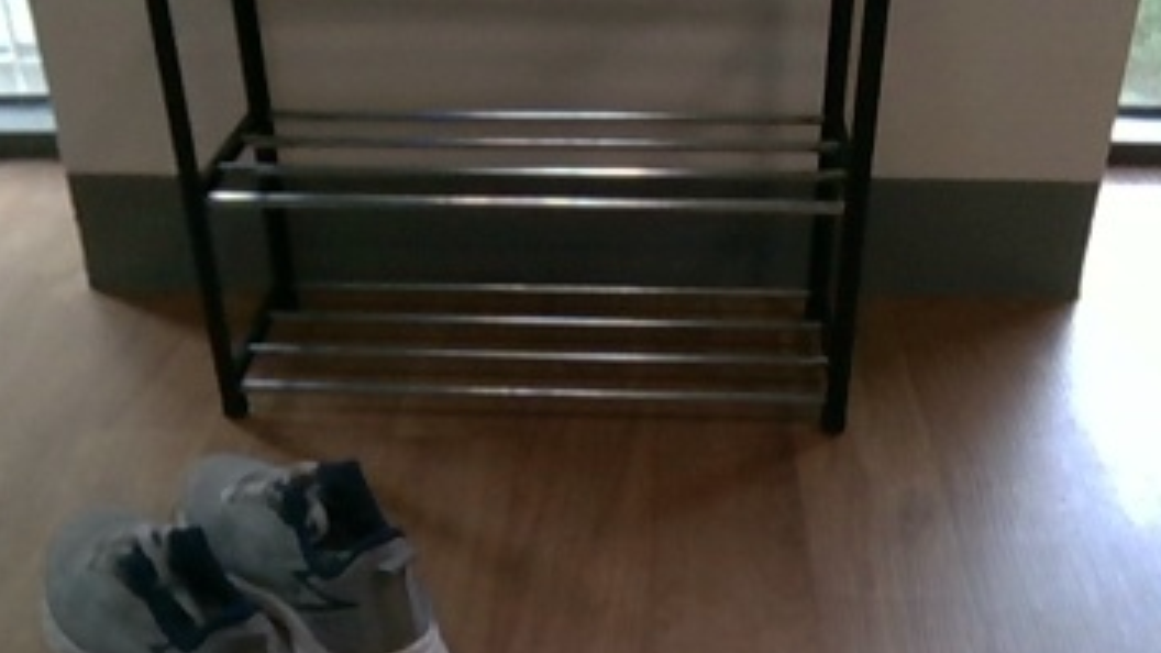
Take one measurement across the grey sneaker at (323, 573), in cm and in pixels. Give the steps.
True size: about 8.7 cm
Opposite edges: (274, 612), (389, 524)
Size in the image = sqrt((389 - 274)^2 + (612 - 524)^2) = 145 px
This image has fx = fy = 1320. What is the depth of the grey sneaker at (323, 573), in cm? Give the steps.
Depth = focal length * true size / size in the image = 1320 * 8.7 / 145 = 79.2 cm
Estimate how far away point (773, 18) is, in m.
1.16
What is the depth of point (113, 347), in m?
1.19
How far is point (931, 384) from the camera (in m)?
1.14
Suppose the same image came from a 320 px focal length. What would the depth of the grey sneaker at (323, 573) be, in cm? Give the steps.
Depth = focal length * true size / size in the image = 320 * 8.7 / 145 = 19.2 cm
